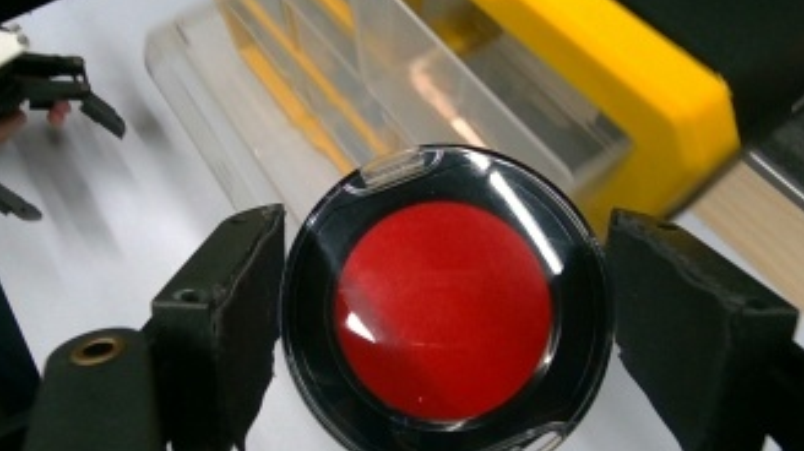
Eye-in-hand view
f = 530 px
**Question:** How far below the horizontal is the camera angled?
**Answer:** 66°

